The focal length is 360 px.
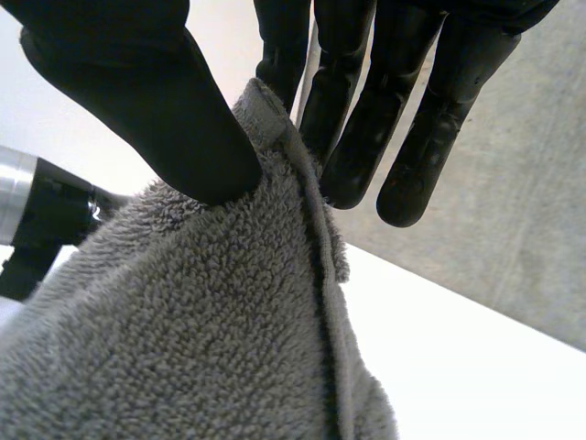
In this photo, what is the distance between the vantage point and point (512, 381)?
448 mm

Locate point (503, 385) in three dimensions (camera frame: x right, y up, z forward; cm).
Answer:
(26.1, -20.6, 43.7)

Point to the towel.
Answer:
(183, 321)

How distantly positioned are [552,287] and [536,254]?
57 millimetres

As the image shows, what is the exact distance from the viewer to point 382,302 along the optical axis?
0.605 meters

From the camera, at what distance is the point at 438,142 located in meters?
0.118

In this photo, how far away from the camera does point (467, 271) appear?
2.216ft

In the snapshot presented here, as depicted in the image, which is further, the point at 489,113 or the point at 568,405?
the point at 489,113

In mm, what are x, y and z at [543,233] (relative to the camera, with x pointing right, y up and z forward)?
(416, -27, 586)

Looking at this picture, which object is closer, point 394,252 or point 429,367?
point 429,367

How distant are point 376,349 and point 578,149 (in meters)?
0.435

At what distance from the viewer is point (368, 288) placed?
2.133 ft

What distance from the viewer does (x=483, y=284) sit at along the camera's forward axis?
2.151 feet

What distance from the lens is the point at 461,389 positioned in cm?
42.0

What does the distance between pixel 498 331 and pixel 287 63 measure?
59.5 cm

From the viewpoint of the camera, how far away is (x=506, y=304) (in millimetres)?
631

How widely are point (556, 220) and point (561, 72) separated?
0.230 metres
